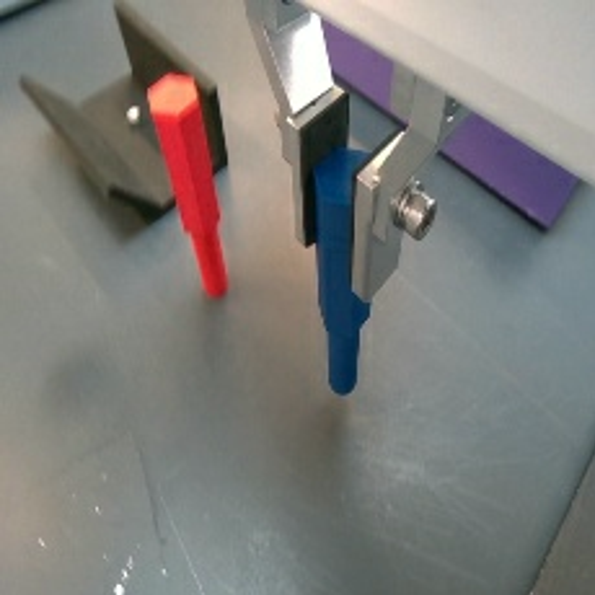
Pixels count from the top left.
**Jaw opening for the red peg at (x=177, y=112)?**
2 cm.

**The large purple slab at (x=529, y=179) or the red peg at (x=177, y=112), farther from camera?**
The large purple slab.

